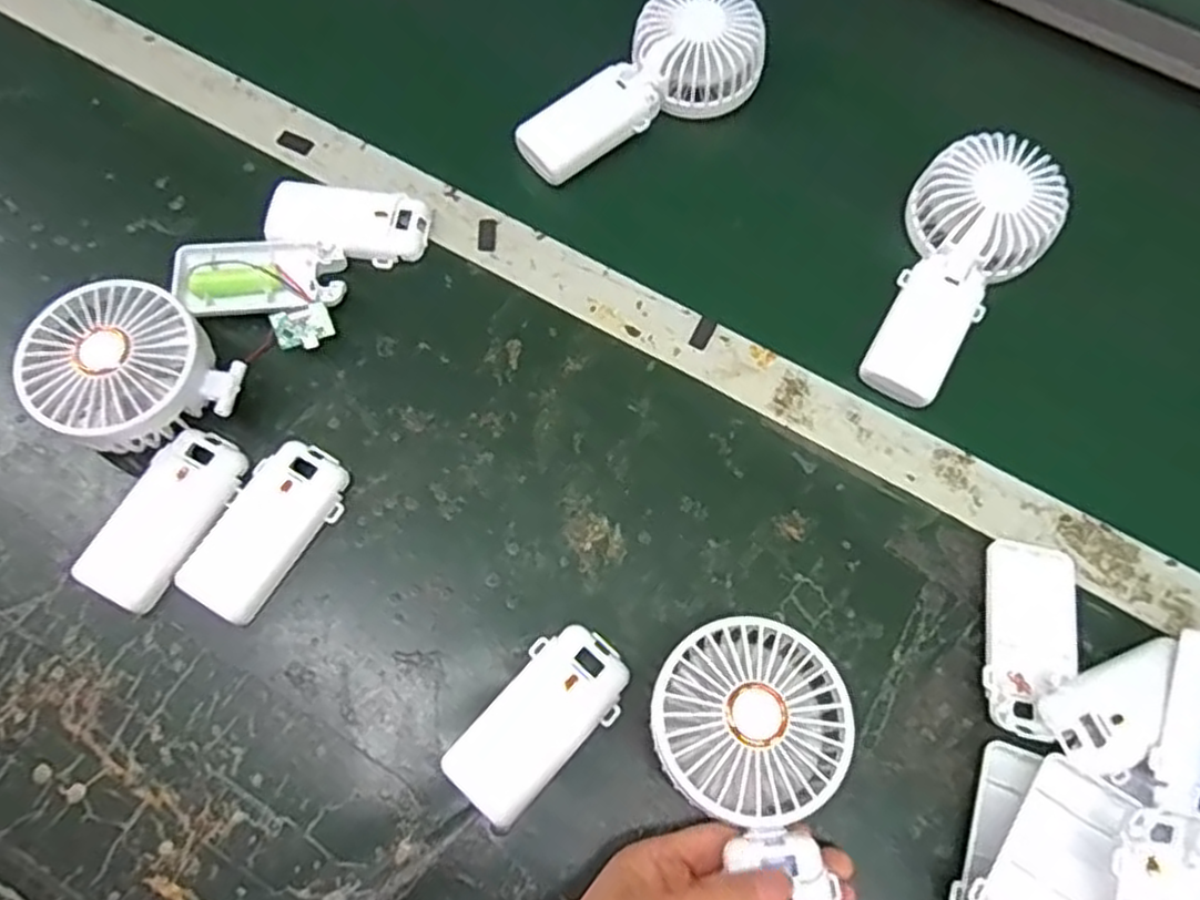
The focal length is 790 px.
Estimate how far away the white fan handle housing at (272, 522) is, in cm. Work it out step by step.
Edge pixels: (326, 453), (209, 610)
Real size: about 10.1 cm
Size in pixels = sqrt((326 - 209)^2 + (610 - 453)^2) = 196 px
Distance = focal length * real size / size in pixels = 790 * 10.1 / 196 = 40.7 cm
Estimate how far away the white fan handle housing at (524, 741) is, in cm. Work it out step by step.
Edge pixels: (610, 644), (463, 794)
Real size: about 10.0 cm
Size in pixels = sqrt((610 - 463)^2 + (794 - 644)^2) = 210 px
Distance = focal length * real size / size in pixels = 790 * 10.0 / 210 = 37.6 cm
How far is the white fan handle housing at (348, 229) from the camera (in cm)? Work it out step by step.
Edge pixels: (265, 216), (429, 235)
Real size: about 9.7 cm
Size in pixels = sqrt((429 - 265)^2 + (235 - 216)^2) = 165 px
Distance = focal length * real size / size in pixels = 790 * 9.7 / 165 = 46.4 cm
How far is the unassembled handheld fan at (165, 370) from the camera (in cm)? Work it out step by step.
Edge pixels: (14, 389), (347, 263)
Real size: about 19.0 cm
Size in pixels = sqrt((347 - 14)^2 + (389 - 263)^2) = 356 px
Distance = focal length * real size / size in pixels = 790 * 19.0 / 356 = 42.2 cm
